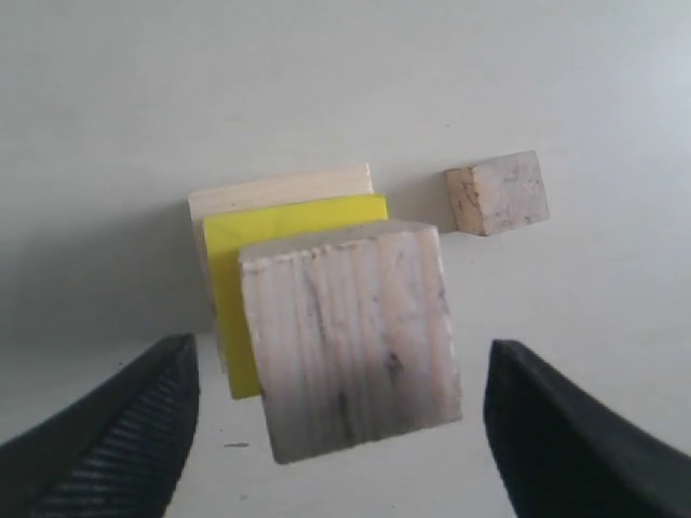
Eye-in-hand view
Query: Fingertips to the large block at <347, 310>: how far in cm? Reply in plain English.
Result: 1.5 cm.
